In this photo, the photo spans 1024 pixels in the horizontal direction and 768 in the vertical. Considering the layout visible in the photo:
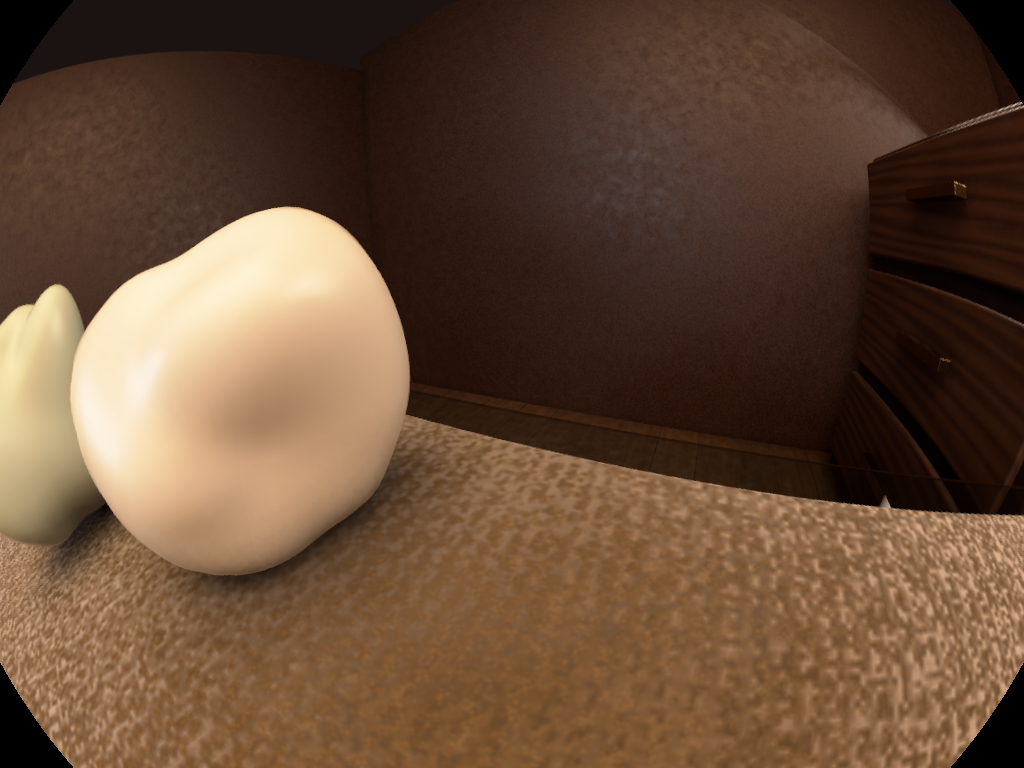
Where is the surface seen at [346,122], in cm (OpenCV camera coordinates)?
(-100.7, -159.1, 155.4)

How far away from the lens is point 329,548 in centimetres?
10.8

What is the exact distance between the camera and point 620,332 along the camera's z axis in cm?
147.5

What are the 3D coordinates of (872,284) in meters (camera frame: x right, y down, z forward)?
(1.208, -0.333, 0.695)

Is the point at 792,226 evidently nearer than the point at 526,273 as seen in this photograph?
Yes

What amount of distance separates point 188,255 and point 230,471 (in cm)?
6.7

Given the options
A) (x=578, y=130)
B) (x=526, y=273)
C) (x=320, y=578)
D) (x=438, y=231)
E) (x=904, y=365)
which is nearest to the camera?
(x=320, y=578)

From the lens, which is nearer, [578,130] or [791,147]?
[791,147]

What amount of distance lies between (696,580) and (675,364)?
1.471 meters

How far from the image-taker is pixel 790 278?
1.012 meters

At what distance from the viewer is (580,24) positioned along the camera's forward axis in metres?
0.936

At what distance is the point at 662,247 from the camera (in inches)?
48.89

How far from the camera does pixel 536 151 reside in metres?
1.318

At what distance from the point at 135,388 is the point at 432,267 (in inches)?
76.27

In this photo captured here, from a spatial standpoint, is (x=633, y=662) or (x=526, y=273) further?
(x=526, y=273)

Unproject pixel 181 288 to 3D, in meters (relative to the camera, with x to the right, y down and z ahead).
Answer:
(-0.091, -0.026, 0.064)

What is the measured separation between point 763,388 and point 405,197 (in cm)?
206.0

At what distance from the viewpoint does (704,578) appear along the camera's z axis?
85 mm

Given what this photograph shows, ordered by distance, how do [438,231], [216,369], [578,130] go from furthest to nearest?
[438,231] > [578,130] > [216,369]

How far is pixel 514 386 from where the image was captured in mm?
1878

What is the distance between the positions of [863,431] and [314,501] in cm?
137.8

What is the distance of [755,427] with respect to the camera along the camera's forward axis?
1.294m

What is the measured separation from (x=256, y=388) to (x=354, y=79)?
2.565 metres
